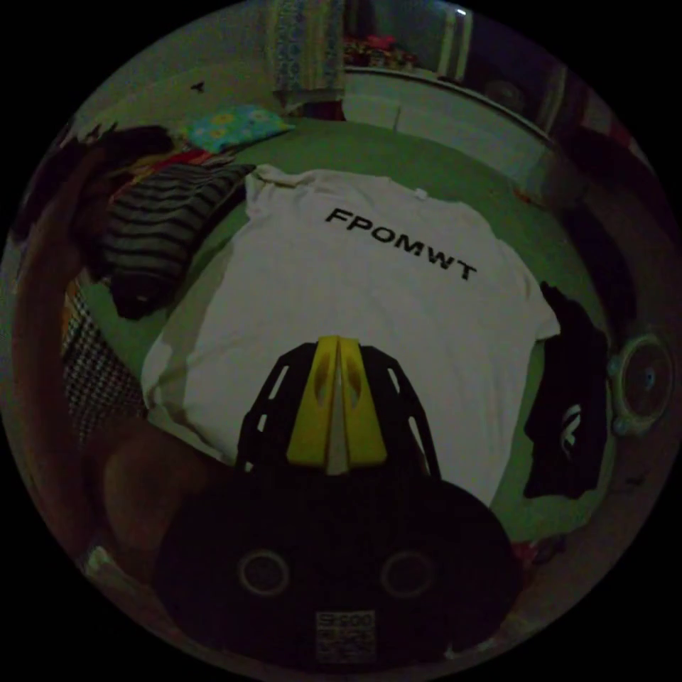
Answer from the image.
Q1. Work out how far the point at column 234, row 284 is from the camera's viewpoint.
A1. The depth is 305mm.

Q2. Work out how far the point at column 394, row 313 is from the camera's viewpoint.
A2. The depth is 295mm.

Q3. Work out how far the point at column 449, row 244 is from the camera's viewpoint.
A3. The depth is 359mm.

